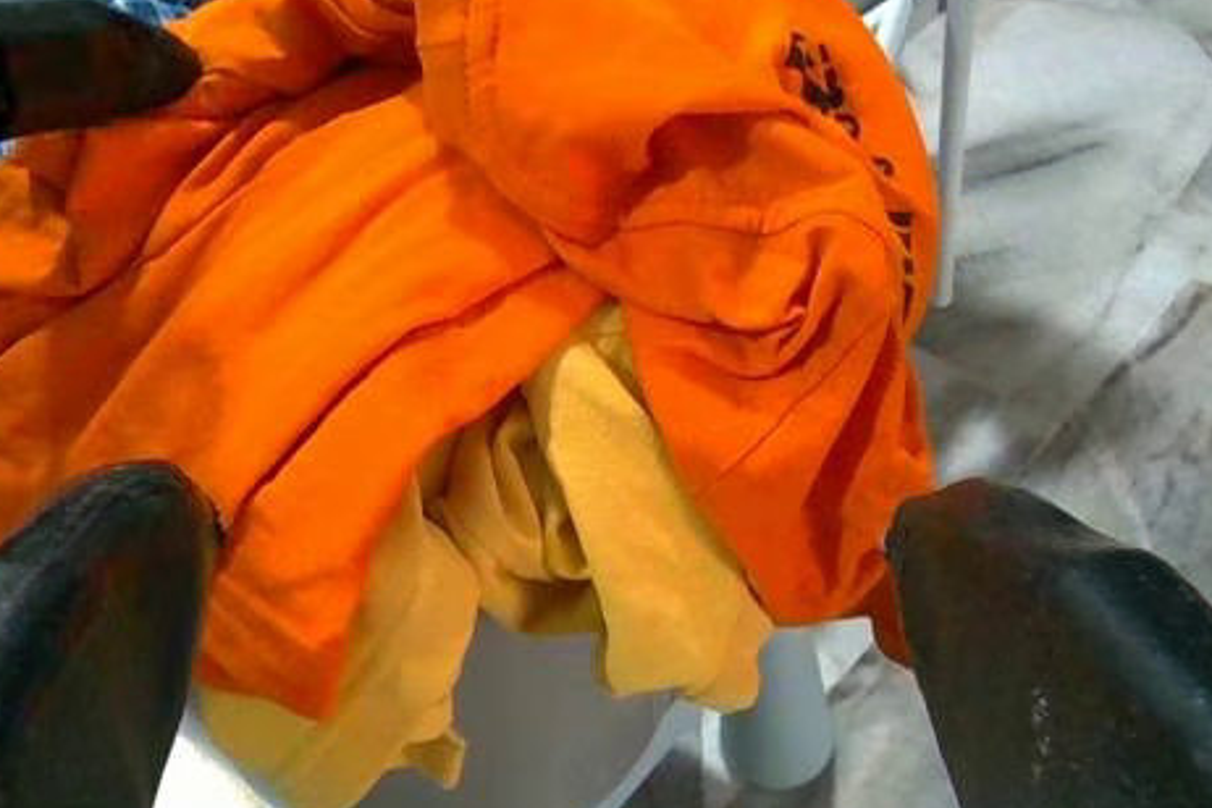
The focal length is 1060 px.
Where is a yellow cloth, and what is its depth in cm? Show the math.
Position in the image: (560, 525)
Endpoints: (210, 731), (687, 501)
Size in pixels = sqrt((687 - 210)**2 + (731 - 501)**2) = 530 px
Physical size ~ 12.4 cm
Distance from the camera = focal length * physical size / size in pixels = 1060 * 12.4 / 530 = 24.8 cm
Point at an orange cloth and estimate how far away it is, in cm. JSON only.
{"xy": [484, 111], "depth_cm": 24.6}
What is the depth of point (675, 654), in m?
0.269
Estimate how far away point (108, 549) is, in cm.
7.8
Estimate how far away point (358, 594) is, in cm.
23.5
